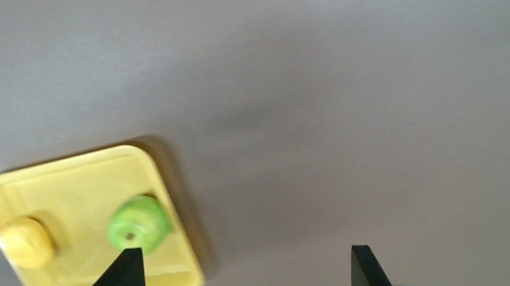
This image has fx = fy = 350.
1. To grasp the green apple @ column 140, row 223, what opening width is needed in m?
0.082 m.
